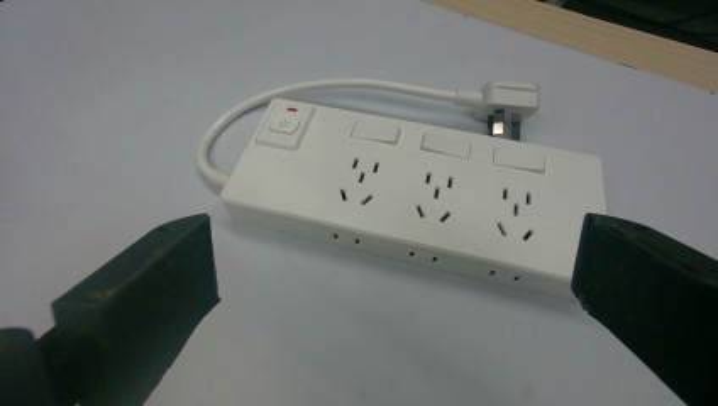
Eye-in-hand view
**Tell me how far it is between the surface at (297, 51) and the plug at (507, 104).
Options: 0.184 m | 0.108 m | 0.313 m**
0.184 m

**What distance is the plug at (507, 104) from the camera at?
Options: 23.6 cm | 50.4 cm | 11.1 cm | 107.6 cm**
23.6 cm

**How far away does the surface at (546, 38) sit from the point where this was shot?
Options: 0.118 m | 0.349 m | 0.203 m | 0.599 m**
0.349 m

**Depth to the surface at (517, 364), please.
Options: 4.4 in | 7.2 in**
7.2 in

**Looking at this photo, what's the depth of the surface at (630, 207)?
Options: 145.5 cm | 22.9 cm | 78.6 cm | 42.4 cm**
22.9 cm

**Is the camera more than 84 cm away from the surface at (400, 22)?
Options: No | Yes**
No

